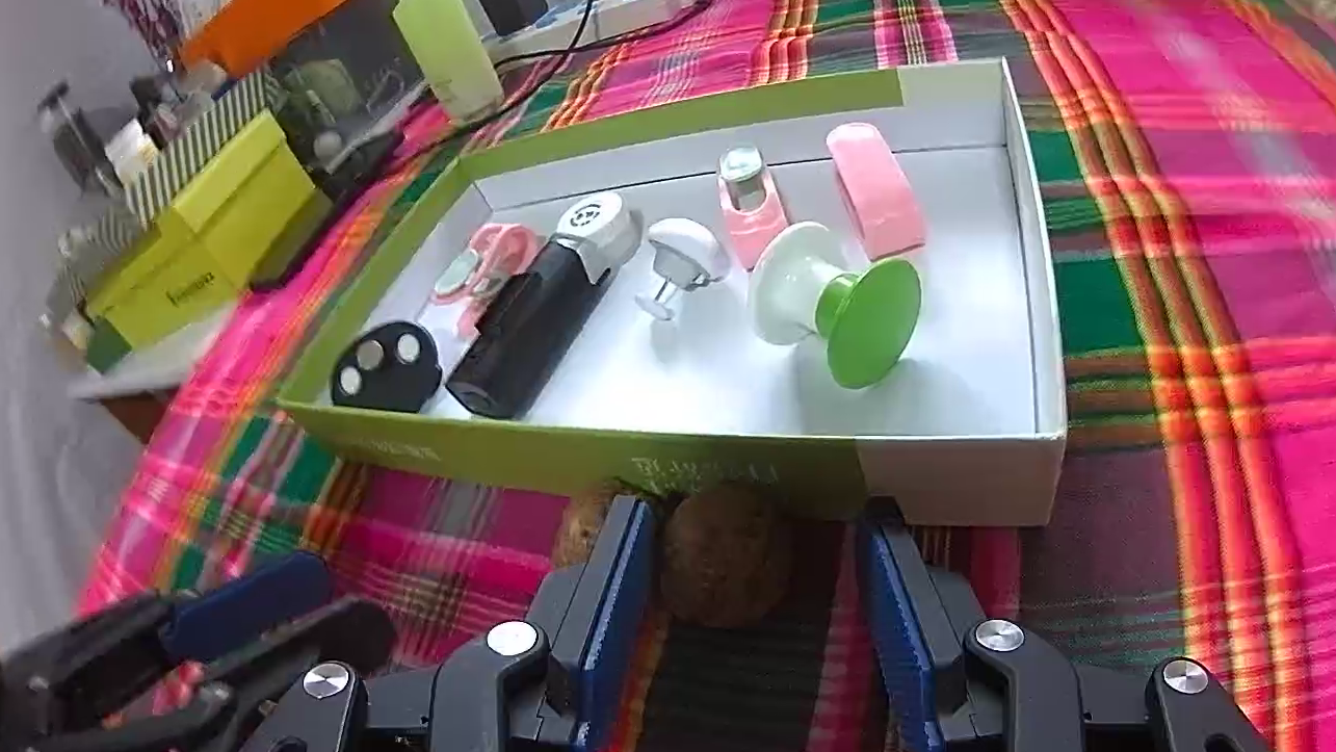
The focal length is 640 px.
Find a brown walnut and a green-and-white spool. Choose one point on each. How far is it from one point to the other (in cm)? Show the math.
Brown walnut: at (728, 568), depth ~ 11.8 cm
Green-and-white spool: at (842, 297), depth ~ 14.4 cm
Difference across the image ~ 5.9 cm
Depth difference = 14.4 - 11.8 = 2.6 cm
Distance = sqrt(difference across the image**2 + depth difference**2) = sqrt(5.9**2 + 2.6**2) = 6.4 cm
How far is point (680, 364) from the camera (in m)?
0.19
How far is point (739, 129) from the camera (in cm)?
23.0
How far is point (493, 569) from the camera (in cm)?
15.9
